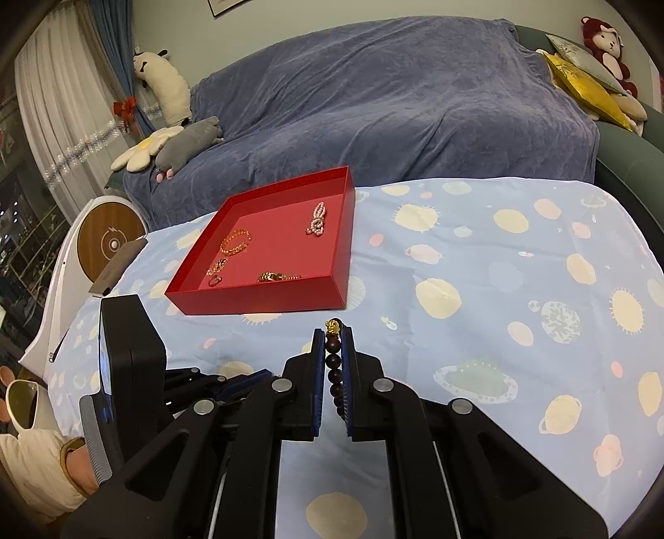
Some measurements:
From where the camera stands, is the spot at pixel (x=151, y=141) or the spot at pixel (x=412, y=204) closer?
Closer: the spot at pixel (x=412, y=204)
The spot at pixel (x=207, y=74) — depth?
Somewhere near 49.3 inches.
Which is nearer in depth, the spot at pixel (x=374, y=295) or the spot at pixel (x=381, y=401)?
The nearer one is the spot at pixel (x=381, y=401).
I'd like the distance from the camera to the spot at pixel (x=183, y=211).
About 42.0 inches.
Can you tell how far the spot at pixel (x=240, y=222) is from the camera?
Roughly 18.3 inches.
